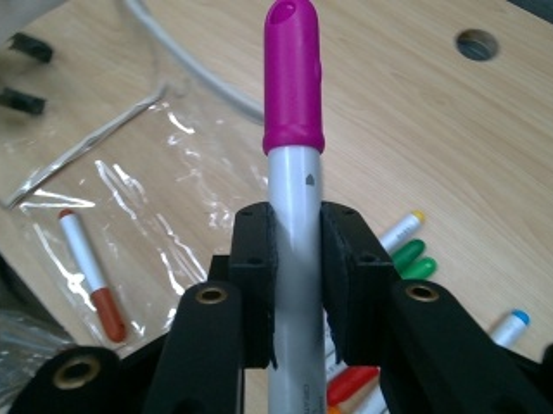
1. What is the depth separation between point <7, 25> and point <408, 40>, the farther of the two? Reply in plain English.
About 193 mm further away.
2. depth of the magenta cap near <294, 78>
Reply in plain English.
Depth: 115 mm.
3. What is the distance between the camera and point <446, 107>? Reply in plain English.
Approximately 407 mm.
4. distance camera point <121, 302>
Reply in plain English.
Approximately 323 mm.
